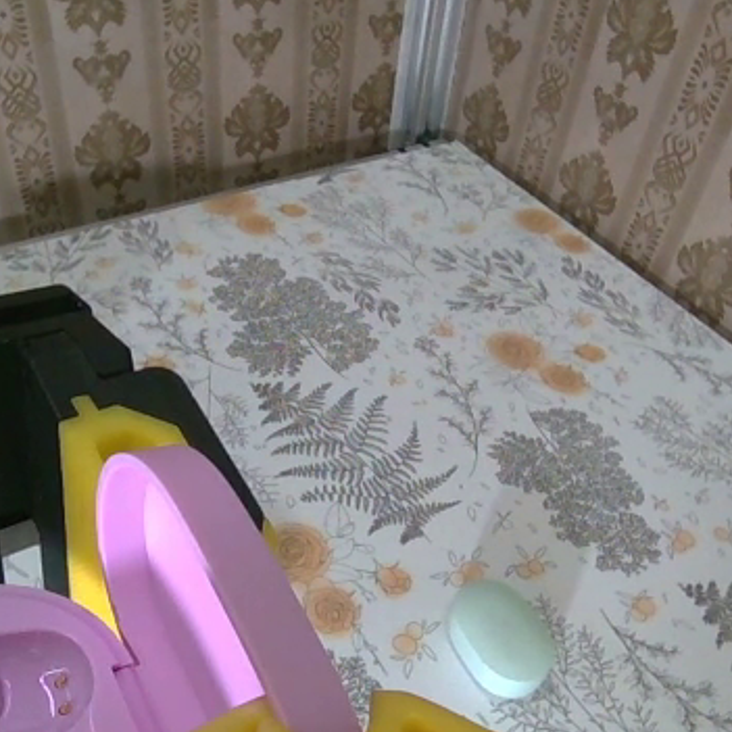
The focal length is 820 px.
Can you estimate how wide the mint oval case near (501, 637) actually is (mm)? 60 mm
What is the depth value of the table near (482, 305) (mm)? 623 mm
